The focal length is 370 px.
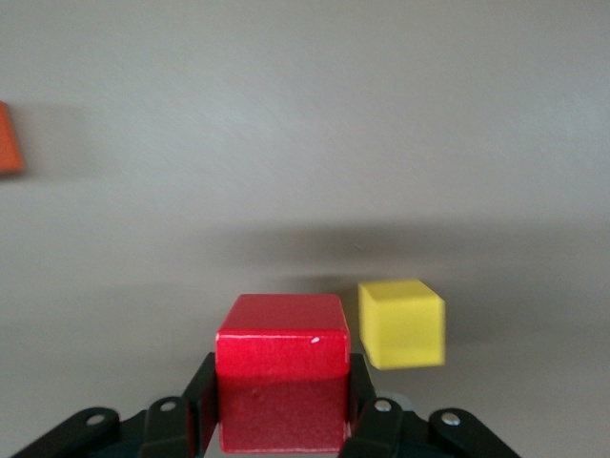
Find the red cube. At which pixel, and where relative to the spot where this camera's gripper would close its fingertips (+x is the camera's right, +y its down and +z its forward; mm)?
(282, 366), offset (1, -11, -24)

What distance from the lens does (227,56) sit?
268 millimetres

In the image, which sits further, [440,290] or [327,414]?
[440,290]

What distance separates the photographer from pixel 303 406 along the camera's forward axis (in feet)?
0.47

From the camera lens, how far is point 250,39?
26.7 cm

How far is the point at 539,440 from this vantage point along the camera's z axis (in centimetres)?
33.0

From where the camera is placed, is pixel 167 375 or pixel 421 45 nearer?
pixel 421 45

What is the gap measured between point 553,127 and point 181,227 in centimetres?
30.1

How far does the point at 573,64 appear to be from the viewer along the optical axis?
11.01 inches

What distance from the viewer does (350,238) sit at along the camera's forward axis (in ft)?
0.96

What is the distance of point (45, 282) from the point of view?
28.8 cm

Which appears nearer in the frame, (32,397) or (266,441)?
(266,441)

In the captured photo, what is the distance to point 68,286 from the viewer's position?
0.29 metres

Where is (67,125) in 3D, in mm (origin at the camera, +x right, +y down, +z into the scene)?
(-178, -79, 270)

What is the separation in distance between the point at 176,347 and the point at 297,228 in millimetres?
140

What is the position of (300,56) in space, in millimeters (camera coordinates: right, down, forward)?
(-5, -130, 270)

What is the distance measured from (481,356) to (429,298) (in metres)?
0.10

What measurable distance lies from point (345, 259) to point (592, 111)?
22.5 cm
